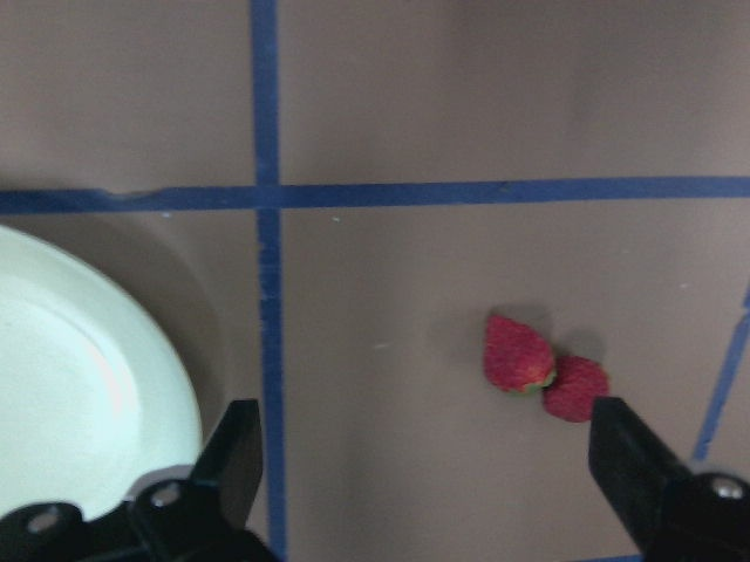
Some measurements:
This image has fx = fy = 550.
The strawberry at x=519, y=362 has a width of 3 centimetres.
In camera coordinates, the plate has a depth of 23 centimetres.
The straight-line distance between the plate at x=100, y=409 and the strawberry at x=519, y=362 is 18 centimetres.
